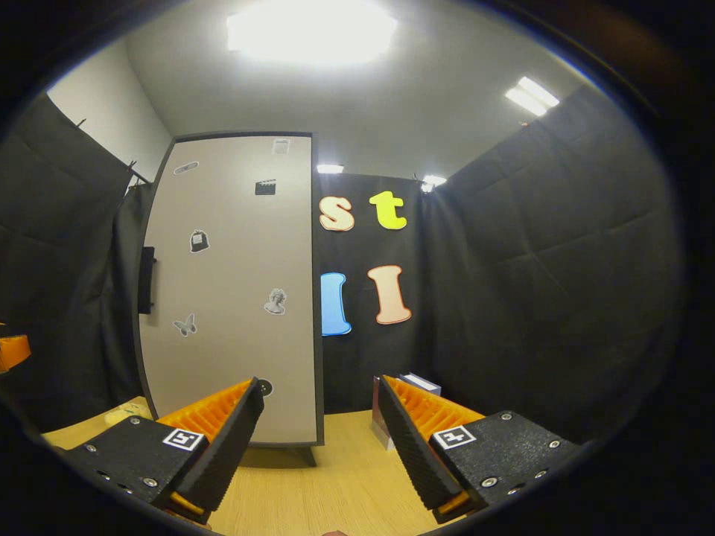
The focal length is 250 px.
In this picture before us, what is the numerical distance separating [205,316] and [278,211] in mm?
280

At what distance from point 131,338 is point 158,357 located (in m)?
0.824

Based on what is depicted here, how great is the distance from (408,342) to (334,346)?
1.183 ft

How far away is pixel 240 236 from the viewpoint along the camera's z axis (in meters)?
0.420

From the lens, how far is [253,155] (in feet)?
1.504

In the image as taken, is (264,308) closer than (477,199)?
Yes

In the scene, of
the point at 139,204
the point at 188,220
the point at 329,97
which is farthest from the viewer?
the point at 329,97

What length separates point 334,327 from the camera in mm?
1053

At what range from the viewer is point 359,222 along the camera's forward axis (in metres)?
1.278

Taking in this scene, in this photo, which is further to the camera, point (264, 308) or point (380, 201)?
point (380, 201)

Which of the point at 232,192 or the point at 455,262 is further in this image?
the point at 455,262

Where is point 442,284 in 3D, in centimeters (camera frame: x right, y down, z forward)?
(41.6, 8.5, 111.5)

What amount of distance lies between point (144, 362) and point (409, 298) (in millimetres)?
1080

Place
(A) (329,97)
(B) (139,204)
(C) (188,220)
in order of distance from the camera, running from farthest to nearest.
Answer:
(A) (329,97) > (B) (139,204) > (C) (188,220)

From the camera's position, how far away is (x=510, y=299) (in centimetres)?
73.7

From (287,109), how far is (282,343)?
243.5 centimetres

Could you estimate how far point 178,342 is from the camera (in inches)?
13.67

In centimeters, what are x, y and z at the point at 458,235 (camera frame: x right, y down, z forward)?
(48.3, -17.3, 105.4)

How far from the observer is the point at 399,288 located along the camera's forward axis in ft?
3.775

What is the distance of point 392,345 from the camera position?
3.515 feet

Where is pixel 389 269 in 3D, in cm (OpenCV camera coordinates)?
(16.1, 0.6, 116.9)

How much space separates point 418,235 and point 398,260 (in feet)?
0.689

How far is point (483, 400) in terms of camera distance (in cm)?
68.7
